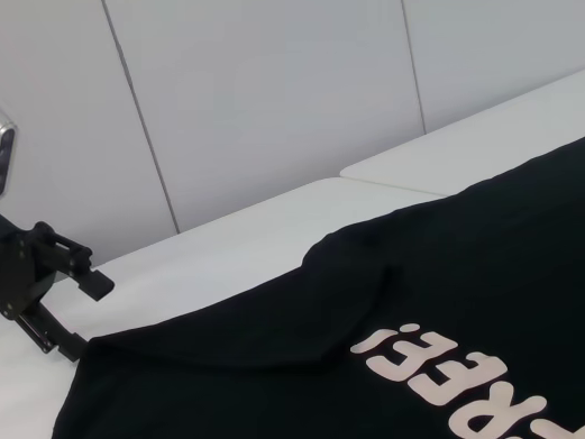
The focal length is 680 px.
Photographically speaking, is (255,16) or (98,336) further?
(255,16)

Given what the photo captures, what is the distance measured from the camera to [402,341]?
445 millimetres

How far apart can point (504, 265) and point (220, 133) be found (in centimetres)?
47.1

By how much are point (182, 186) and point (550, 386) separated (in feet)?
1.968

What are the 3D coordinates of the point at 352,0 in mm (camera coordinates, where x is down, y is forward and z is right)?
(-294, 918, 80)

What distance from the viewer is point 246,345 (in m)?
0.491

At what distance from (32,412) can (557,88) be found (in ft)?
2.878

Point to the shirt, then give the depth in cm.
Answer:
[398,321], 47.4 cm

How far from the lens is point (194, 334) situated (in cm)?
52.6

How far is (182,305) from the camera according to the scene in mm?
605

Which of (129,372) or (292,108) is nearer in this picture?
(129,372)

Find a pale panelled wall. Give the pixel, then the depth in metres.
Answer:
(264, 74), 0.891 metres

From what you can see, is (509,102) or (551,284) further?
(509,102)

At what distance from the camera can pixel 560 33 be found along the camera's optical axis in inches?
42.30

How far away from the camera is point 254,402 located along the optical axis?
1.384 feet

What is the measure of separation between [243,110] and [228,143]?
4.7 cm

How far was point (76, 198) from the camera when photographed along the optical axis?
828 millimetres

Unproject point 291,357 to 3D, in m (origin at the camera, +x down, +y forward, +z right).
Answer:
(0.094, 0.460, -0.001)

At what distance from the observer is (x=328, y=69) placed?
926mm
